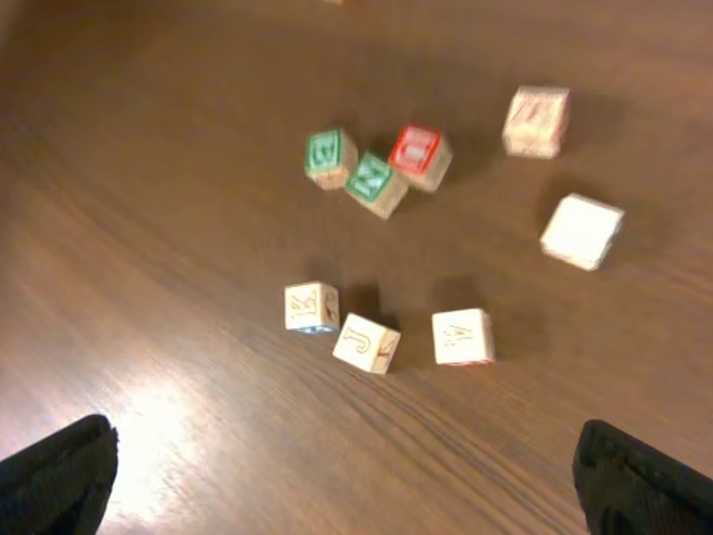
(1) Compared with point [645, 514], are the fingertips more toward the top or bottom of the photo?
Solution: Top.
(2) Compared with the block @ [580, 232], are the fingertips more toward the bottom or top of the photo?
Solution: Bottom.
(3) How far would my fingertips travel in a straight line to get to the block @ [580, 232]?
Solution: 22.8 cm.
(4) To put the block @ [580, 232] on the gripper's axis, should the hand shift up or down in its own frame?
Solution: Down.
